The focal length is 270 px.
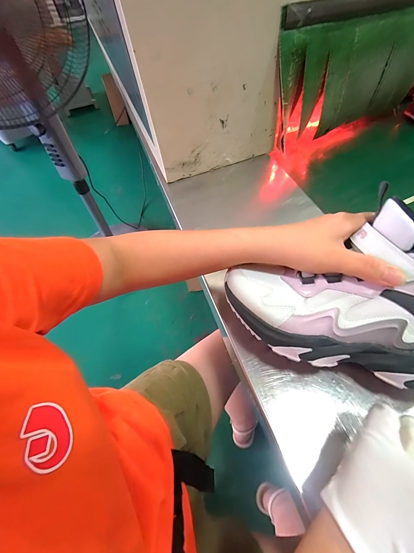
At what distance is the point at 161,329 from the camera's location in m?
1.213

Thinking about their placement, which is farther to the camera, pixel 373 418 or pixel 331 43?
pixel 331 43

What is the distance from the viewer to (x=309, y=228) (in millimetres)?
266

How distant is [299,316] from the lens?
271 mm

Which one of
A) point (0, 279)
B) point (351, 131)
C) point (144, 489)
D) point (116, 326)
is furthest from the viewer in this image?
point (116, 326)

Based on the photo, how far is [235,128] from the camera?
18.54 inches

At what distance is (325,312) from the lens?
263mm

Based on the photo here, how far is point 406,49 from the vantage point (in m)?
0.447

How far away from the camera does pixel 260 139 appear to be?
50.8cm

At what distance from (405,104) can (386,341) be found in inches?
27.00

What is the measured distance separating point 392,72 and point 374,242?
498mm

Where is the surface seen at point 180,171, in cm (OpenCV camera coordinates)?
(-4.8, -20.7, 50.9)

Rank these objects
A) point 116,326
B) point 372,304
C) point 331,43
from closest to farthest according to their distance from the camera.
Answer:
1. point 372,304
2. point 331,43
3. point 116,326

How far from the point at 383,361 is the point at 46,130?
3.204 ft

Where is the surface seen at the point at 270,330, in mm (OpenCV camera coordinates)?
(66, 51, 281)

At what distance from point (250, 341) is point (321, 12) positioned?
1.660 ft

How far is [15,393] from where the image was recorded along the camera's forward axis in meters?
0.202

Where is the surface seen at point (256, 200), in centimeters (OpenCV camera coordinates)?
(10.0, -15.5, 51.6)

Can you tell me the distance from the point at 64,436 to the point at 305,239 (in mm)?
255

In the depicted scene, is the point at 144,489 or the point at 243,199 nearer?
the point at 144,489

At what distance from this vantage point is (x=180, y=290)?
126.2cm

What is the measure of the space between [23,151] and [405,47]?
2330mm
